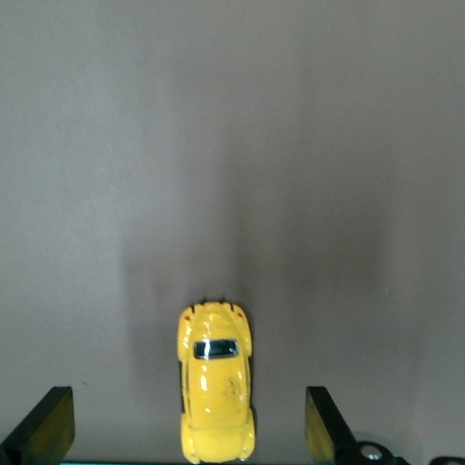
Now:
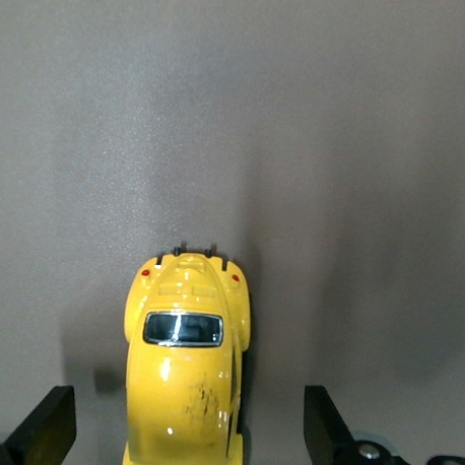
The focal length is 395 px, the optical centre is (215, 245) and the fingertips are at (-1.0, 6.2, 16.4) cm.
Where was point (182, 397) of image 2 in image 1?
[219, 387]
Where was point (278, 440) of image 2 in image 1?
[272, 411]
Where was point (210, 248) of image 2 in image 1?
[221, 297]
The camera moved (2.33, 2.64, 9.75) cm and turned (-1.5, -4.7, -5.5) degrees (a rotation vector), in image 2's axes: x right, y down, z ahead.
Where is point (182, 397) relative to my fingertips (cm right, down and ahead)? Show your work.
In image 1: (219, 387)
Lens distortion: small
Corrected for the turn = (219, 387) rotated by (1.5, 4.7, 5.5) degrees = (238, 377)
Parallax in x = 238 - 182 = 56 px
Pixels from centre = 238 - 215 = 23 px
Depth = (focal length · move right - pixels from centre · move ahead) / parallax = (395 · 2.33 - 23 · 9.75) / 56 = (920.35 - 224.25) / 56 = 696.1 / 56 = 12.4 cm
Right of the camera = (x - centre x) · depth / focal length = (182 - 215) · 12.4 / 395 = -1.0 cm
Down from the camera = (y - centre y) · depth / focal length = (397 - 245) · 12.4 / 395 = 4.8 cm
Offset = (right, down, depth) - fingertips = (-1.0, 4.8, 12.4) - (-1.0, 6.2, 16.4) = (0.0, -1.4, -4.0) cm
Would closing now pinch that exact spot? maybe
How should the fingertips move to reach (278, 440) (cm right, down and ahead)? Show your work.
In image 1: (272, 411)
Lens distortion: small
Corrected for the turn = (272, 411) rotated by (1.5, 4.7, 5.5) degrees = (289, 407)
Parallax in y = 407 - 440 = -33 px
Pixels from centre = 407 - 245 = 162 px
Depth = (focal length · move down - pixels from centre · move ahead) / parallax = (395 · 2.64 - 162 · 9.75) / (-33) = (1042.8 - 1579.5) / (-33) = -536.7 / (-33) = 16.3 cm
Right of the camera = (x - centre x) · depth / focal length = (278 - 215) · 16.3 / 395 = 2.6 cm
Down from the camera = (y - centre y) · depth / focal length = (440 - 245) · 16.3 / 395 = 8.0 cm
Offset = (right, down, depth) - fingertips = (2.6, 8.0, 16.3) - (-1.0, 6.2, 16.4) = (3.6, 1.8, -0.1) cm
Would closing now pinch that exact spot? no
